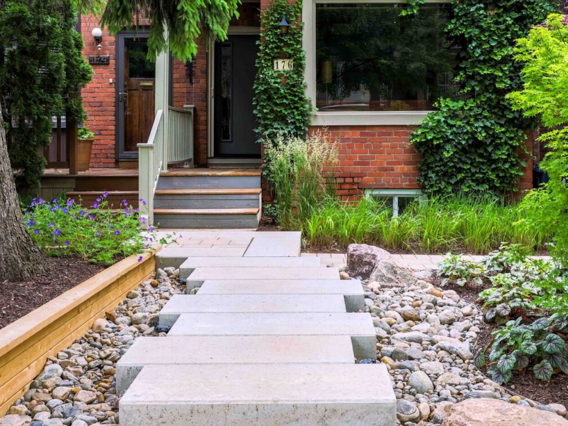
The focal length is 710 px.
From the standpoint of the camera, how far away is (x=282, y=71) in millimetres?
9627

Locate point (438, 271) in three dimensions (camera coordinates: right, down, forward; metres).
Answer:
(1.25, 0.47, 5.64)

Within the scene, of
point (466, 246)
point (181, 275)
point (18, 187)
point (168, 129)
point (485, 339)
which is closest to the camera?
point (485, 339)

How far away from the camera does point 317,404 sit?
274 cm

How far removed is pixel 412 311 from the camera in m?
4.56

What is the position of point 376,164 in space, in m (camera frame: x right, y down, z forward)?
(1.27, -0.66, 9.68)

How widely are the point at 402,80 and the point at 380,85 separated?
315mm

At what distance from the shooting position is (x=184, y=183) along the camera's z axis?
9473 millimetres

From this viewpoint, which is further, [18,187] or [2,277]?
[18,187]

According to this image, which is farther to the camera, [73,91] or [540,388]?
[73,91]

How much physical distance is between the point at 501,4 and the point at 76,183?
242 inches

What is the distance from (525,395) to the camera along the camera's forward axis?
313cm

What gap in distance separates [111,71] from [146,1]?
5.53m

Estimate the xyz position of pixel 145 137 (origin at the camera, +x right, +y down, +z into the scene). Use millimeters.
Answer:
(-2142, -1181, 11534)

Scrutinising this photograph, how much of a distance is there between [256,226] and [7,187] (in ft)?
14.3

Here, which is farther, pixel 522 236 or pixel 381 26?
pixel 381 26

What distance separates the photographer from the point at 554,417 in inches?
105

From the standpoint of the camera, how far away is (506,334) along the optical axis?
11.5ft

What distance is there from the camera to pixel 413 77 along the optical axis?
31.9 ft

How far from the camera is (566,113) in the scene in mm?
2952

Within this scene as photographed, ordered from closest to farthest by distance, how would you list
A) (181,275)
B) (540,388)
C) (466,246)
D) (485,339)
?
(540,388) < (485,339) < (181,275) < (466,246)

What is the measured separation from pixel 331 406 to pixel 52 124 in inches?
254

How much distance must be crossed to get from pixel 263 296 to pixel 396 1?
6279 millimetres
